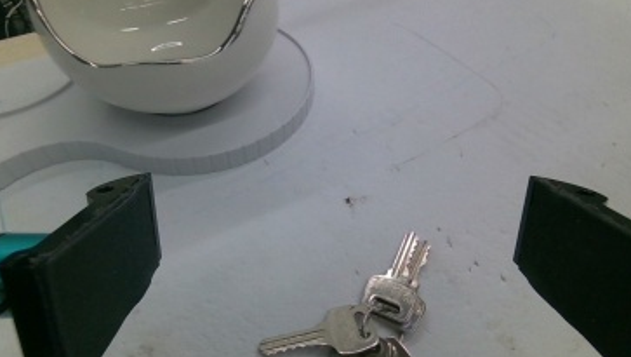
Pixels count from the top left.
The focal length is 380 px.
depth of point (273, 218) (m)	0.21
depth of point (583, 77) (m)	0.32
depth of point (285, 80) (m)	0.27
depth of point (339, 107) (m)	0.27
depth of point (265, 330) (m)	0.17
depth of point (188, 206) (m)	0.21
